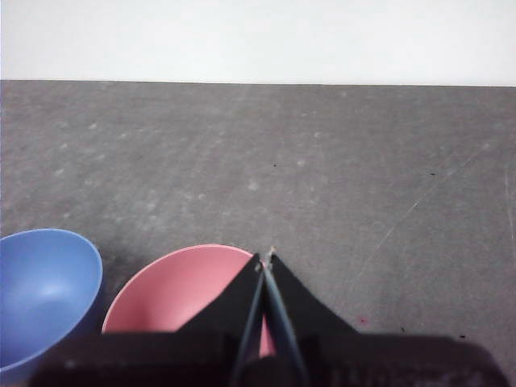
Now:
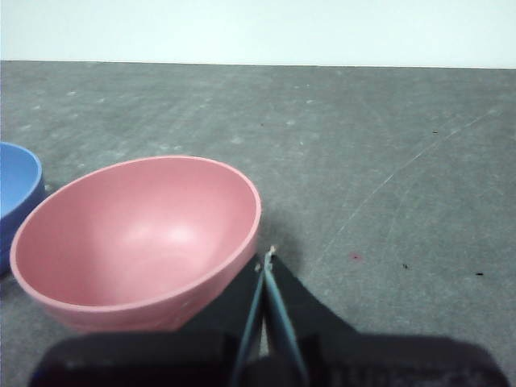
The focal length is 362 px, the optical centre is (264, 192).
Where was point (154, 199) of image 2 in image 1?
[194, 277]
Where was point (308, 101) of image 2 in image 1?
[315, 134]
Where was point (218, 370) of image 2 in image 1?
on the gripper
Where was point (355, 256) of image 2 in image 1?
[362, 320]
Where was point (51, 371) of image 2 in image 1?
on the gripper
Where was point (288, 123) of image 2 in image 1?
[298, 163]
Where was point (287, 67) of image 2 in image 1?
[294, 86]
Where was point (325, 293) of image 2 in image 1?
hidden
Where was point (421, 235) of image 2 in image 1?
[416, 296]
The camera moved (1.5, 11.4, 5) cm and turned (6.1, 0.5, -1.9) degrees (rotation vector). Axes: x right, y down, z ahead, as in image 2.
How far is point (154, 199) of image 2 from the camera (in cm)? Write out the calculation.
Same point in image 1: (194, 277)
Lens distortion: small
With the camera's turn undone = (194, 277) rotated by (-6.1, -0.5, 1.9) degrees = (185, 317)
Shift in y = 317 - 199 = 118 px
Pixels from centre = 317 - 192 = 125 px
Depth = (focal length * move down - pixels from centre * move ahead) / shift = (362 * 11.4 - 125 * 5) / 118 = (4126.8 - 625) / 118 = 3501.8 / 118 = 29.7 cm
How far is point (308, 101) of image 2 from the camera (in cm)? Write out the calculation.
Same point in image 1: (315, 134)
Lens distortion: small
With the camera's turn undone = (315, 134) rotated by (-6.1, -0.5, 1.9) degrees = (312, 175)
Shift in y = 175 - 101 = 74 px
Pixels from centre = 175 - 192 = -17 px
Depth = (focal length * move down - pixels from centre * move ahead) / shift = (362 * 11.4 - (-17) * 5) / 74 = (4126.8 - (-85)) / 74 = 4211.8 / 74 = 56.9 cm
